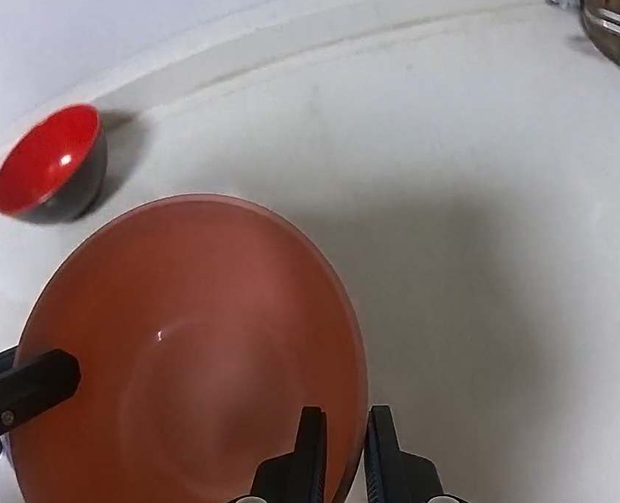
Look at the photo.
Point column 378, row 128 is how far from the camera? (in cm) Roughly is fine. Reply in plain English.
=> The range from the camera to point column 378, row 128 is 34 centimeters.
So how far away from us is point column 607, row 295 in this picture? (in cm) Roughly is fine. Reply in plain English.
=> The camera sees point column 607, row 295 at a depth of 23 centimeters.
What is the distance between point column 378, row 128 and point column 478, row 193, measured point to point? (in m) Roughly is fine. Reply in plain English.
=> The direct distance between point column 378, row 128 and point column 478, row 193 works out to 0.10 meters.
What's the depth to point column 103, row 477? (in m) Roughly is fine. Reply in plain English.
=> The estimated depth of point column 103, row 477 from the camera is 0.14 meters.
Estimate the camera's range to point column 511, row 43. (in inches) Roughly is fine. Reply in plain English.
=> From the viewpoint of this photo, point column 511, row 43 is 15 inches away.
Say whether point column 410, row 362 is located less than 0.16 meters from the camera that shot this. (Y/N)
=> N
